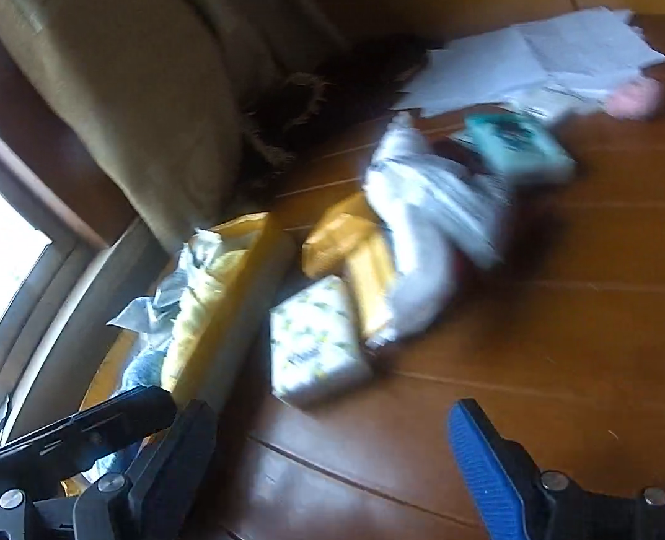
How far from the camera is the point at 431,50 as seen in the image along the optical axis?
50.1 centimetres

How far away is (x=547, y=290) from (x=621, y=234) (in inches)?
2.39

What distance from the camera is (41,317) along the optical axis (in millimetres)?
418

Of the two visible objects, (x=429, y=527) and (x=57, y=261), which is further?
(x=57, y=261)

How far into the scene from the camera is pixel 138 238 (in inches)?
16.89

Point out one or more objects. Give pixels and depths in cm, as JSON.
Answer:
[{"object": "patterned tissue pack", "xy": [313, 350], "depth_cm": 21.1}, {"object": "teal pack", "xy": [514, 145], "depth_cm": 22.5}]

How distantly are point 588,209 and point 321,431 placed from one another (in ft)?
0.694

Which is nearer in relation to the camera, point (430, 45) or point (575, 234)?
point (575, 234)

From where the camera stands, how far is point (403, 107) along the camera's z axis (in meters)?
0.438

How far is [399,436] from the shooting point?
176mm

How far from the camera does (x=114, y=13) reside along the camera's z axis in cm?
31.2

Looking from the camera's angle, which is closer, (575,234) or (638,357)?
(638,357)

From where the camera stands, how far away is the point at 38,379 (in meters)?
0.322

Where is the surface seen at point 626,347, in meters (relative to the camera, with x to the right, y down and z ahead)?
(0.137, 0.033, 0.136)

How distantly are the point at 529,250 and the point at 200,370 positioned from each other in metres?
0.226

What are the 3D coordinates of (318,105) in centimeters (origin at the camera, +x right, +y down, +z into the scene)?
(-1.9, -22.7, 49.1)

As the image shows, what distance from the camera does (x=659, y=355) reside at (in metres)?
0.123

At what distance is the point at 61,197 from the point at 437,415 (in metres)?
0.460
